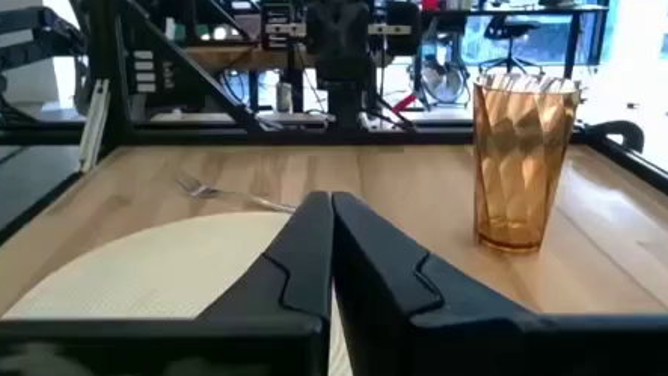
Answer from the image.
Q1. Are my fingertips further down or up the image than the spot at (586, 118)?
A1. down

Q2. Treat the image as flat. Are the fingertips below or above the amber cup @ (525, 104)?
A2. below

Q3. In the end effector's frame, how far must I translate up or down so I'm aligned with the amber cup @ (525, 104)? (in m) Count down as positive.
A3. 0.066

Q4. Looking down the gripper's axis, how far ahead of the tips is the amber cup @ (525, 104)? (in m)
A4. 0.300

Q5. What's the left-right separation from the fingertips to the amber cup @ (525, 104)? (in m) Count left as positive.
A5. -0.185

